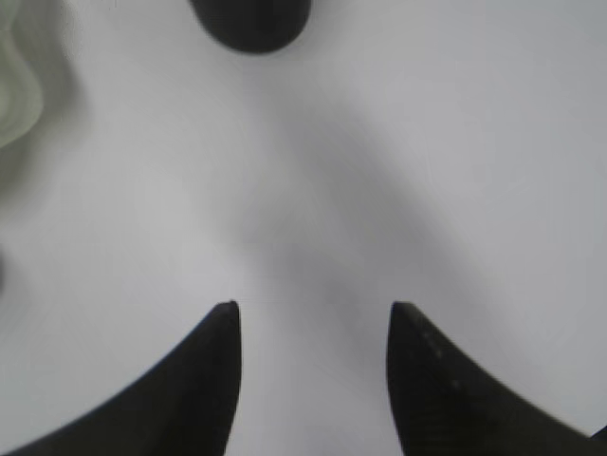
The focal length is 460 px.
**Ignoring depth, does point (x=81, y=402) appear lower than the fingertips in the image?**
yes

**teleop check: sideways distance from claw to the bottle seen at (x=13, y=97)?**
left by 158mm

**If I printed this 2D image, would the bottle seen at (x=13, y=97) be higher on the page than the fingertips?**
yes

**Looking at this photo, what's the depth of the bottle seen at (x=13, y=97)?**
252mm

